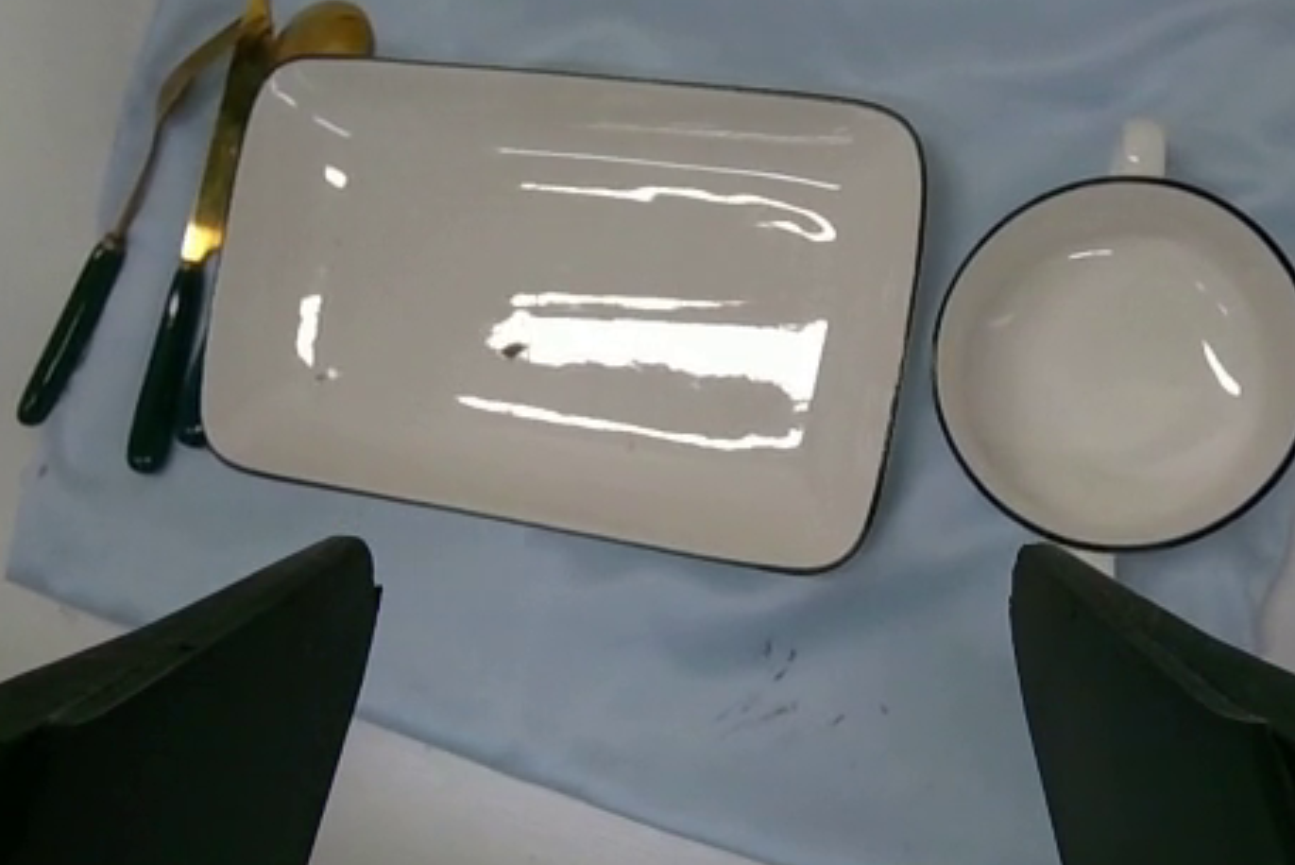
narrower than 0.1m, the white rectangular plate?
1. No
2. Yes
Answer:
1
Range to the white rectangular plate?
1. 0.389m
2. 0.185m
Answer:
1
